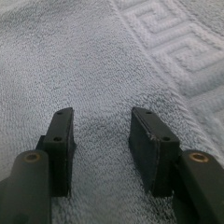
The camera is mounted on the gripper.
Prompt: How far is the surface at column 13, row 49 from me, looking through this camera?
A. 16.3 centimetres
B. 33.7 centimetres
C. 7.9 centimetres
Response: A.

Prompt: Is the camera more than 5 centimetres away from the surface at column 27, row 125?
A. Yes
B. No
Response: A.

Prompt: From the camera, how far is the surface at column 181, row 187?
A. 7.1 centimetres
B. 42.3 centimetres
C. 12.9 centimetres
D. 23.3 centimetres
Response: A.

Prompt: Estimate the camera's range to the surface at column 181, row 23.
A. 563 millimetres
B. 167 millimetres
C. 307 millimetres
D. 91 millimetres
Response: B.

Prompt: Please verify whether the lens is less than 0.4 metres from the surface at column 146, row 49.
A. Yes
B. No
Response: A.

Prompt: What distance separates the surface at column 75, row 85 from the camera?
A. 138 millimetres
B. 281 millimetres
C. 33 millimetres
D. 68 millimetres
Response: A.

